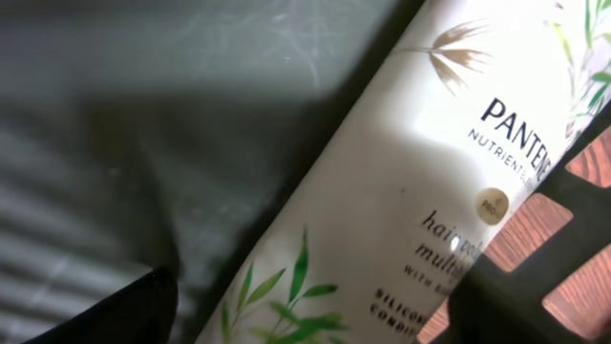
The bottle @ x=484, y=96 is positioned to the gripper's right.
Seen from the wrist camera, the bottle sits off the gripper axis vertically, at 5.8 cm up.
